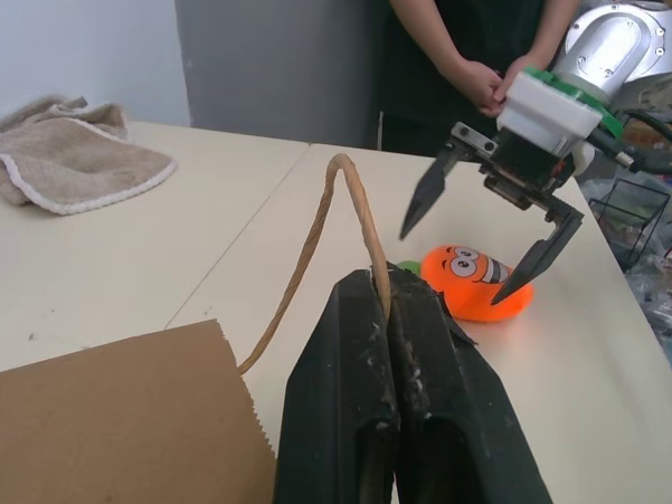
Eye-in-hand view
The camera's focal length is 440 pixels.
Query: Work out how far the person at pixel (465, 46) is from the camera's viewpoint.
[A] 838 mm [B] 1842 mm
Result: A
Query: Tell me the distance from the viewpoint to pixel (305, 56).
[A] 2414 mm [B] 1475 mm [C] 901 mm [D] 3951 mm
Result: C
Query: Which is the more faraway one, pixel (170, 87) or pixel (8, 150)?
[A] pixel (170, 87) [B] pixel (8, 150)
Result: A
